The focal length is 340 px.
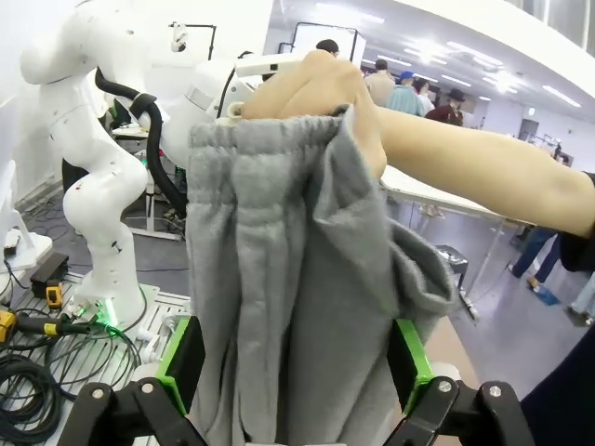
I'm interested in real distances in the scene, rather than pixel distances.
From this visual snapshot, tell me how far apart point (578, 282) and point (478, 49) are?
3.62 metres

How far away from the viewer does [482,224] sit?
431.7 cm

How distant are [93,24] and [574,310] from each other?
153.72 inches

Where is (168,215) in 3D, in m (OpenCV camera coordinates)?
(-1.148, -0.142, 2.856)

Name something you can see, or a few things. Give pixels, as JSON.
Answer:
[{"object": "pants", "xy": [280, 280]}]

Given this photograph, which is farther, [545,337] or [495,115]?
[495,115]

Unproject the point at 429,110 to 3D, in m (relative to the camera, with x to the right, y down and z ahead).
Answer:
(1.650, -1.522, 3.843)

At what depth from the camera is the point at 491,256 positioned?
333.8cm

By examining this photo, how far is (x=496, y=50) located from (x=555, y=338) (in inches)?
155.26

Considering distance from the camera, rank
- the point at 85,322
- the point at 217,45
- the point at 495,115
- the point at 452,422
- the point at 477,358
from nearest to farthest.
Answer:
the point at 452,422, the point at 85,322, the point at 477,358, the point at 217,45, the point at 495,115

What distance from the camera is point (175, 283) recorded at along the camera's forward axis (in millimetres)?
2113

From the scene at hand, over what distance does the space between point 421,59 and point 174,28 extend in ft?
15.98

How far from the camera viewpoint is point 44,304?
0.72 metres

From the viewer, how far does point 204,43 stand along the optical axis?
7.077 ft

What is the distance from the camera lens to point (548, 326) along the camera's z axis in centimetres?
225.6

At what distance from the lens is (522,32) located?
3.13 meters

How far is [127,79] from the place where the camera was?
0.46m

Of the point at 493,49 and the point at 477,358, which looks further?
the point at 493,49
